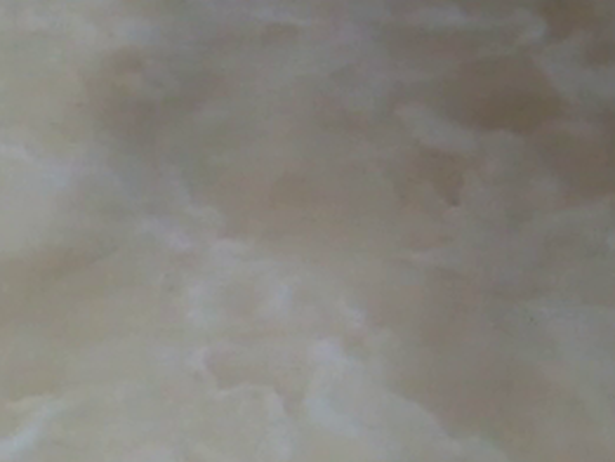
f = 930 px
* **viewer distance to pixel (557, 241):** 0.229 meters
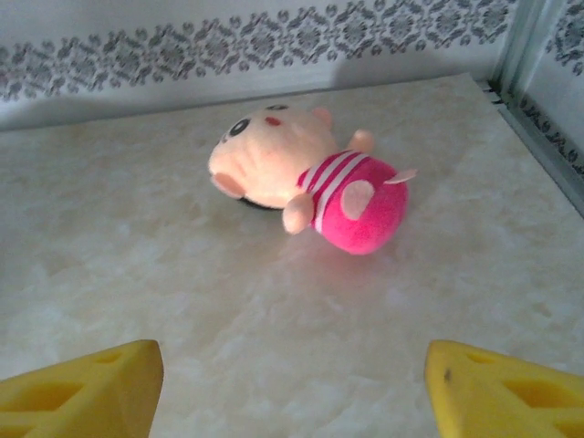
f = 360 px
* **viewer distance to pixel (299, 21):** 0.448 meters
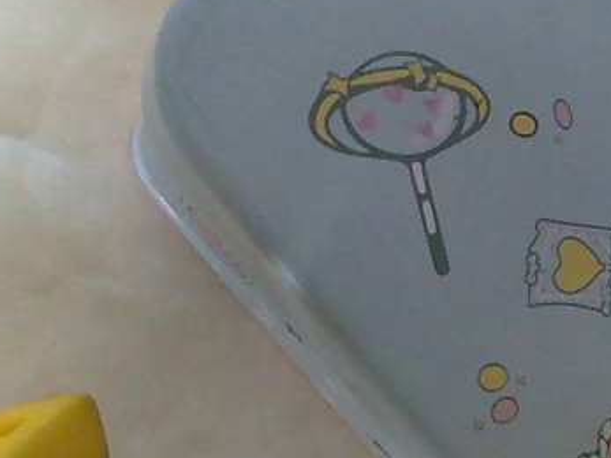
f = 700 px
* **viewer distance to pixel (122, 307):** 0.141 meters
